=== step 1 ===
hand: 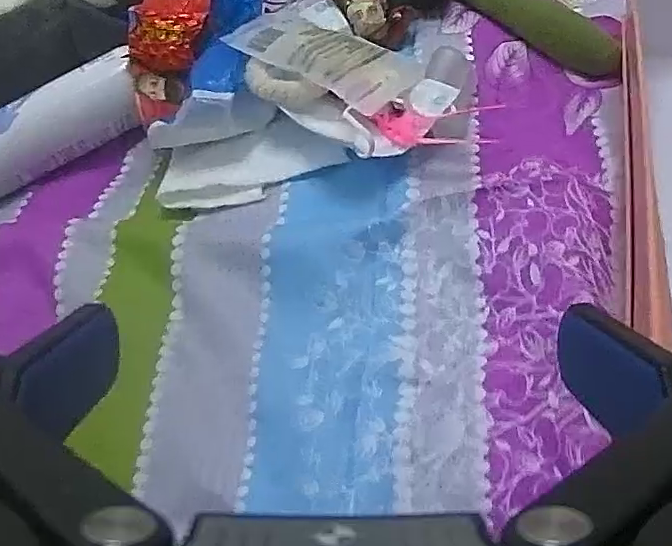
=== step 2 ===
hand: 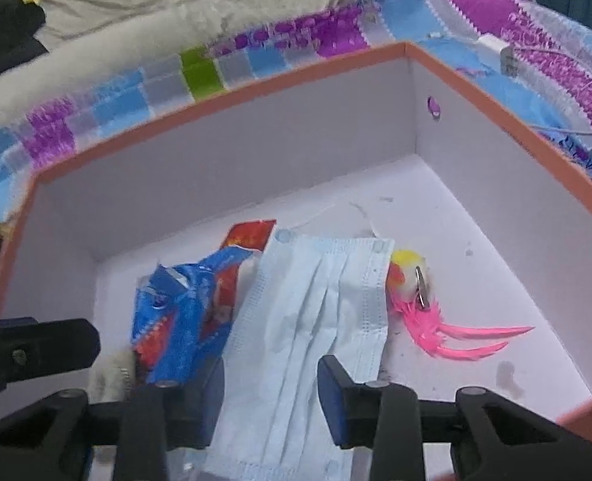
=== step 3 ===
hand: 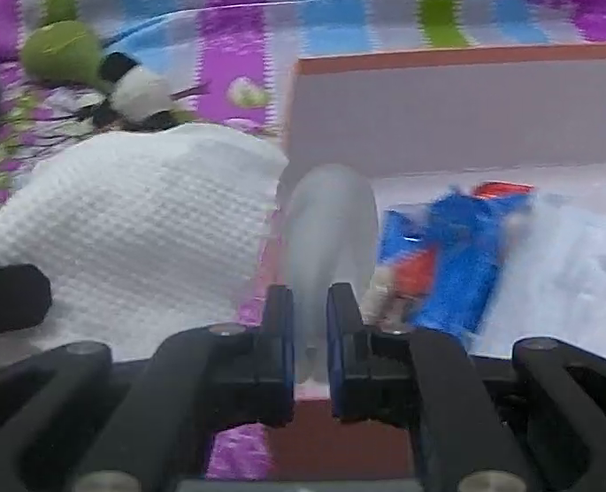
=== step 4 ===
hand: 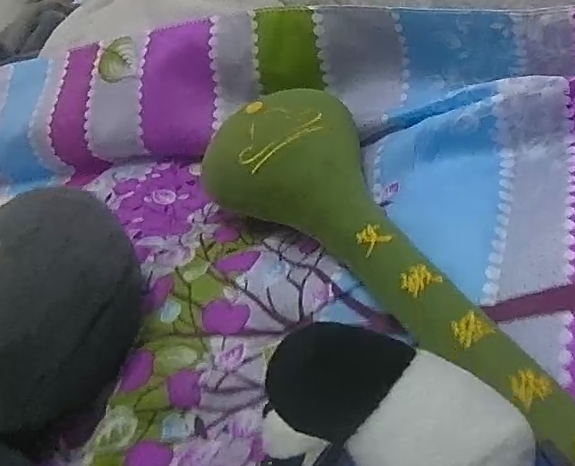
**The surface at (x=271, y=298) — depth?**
34.7 centimeters

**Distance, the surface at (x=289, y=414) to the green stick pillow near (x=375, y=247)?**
17.3 centimeters

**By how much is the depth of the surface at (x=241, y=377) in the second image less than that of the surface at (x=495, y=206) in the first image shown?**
14.9 centimeters

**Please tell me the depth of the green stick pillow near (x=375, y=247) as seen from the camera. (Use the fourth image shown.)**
31.7 centimeters

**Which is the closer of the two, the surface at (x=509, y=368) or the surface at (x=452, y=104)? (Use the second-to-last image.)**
the surface at (x=509, y=368)

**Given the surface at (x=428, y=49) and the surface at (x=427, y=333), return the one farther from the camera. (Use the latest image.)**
the surface at (x=428, y=49)

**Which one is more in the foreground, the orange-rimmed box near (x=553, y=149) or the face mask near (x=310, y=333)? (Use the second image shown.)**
the orange-rimmed box

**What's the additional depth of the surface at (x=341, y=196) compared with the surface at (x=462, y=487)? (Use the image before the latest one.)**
12.1 centimeters

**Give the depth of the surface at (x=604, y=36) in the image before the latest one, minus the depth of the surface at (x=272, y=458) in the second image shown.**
47.9 centimeters

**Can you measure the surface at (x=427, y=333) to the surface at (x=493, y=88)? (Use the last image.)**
17.4 centimeters

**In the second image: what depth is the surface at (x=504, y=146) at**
25.0 centimeters

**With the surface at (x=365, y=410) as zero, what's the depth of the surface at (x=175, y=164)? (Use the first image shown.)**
13.0 centimeters

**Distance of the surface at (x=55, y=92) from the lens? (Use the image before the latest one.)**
70.2 centimeters

